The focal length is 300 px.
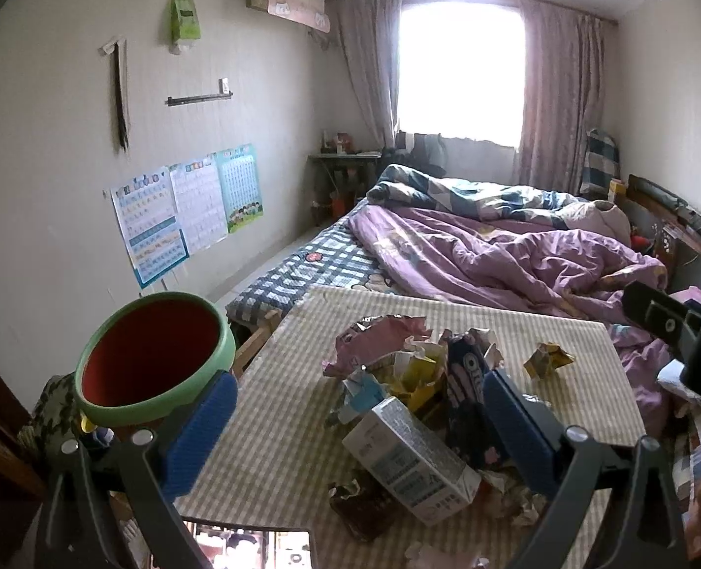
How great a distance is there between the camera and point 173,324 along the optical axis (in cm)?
41.4

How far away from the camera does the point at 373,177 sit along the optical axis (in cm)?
278.5

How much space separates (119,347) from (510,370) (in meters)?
0.561

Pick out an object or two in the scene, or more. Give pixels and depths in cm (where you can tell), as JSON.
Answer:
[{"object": "phone", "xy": [252, 558]}, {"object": "blue Oreo wrapper", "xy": [464, 386], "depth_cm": 21.1}, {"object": "checked mat", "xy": [284, 421], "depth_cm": 29.7}, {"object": "white carton", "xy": [415, 460], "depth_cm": 19.3}, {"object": "crumpled yellow wrapper", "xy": [548, 360], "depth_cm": 30.8}, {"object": "pink wrapper", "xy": [378, 335], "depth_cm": 34.5}]

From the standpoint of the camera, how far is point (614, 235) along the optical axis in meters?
1.097

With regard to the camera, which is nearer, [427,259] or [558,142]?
[427,259]

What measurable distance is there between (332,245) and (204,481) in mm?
1281

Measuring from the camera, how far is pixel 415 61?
2212 millimetres

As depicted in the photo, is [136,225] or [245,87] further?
[245,87]

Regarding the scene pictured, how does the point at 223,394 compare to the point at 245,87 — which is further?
the point at 245,87

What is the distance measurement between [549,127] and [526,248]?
1.855m

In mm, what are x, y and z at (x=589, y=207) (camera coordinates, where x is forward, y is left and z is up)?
(1174, -1228, 405)

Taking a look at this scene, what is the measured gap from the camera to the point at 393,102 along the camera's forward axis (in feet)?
7.902

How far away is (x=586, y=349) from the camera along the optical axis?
0.347m

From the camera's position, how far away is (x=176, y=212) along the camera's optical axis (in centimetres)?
150.0

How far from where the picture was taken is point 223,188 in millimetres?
1804

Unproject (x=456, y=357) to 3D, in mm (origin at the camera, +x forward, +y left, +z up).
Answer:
(215, -80, -55)

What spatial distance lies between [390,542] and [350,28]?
330.9 centimetres
